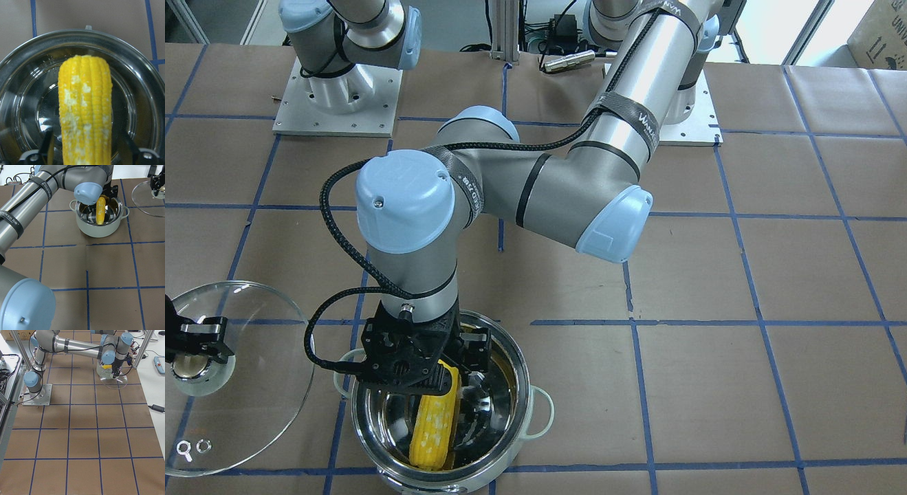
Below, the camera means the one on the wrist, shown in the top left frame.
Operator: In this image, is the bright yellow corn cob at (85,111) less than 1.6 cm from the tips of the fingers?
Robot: No
